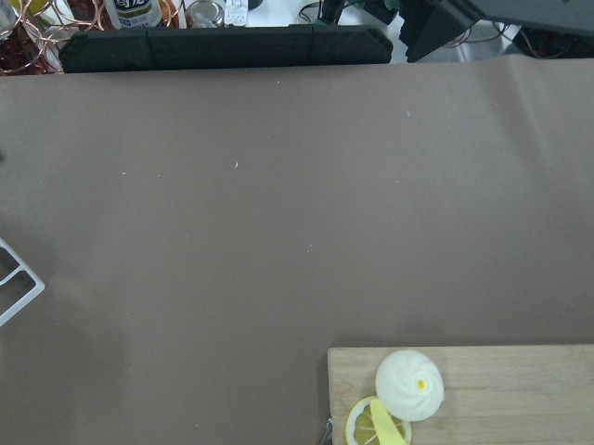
point (130, 210) z distance from camera (m): 0.439
nearer to lens (point (159, 158) / point (275, 355)): point (275, 355)
point (506, 320) depth (m): 0.426
viewer distance to point (129, 208) (m): 0.439
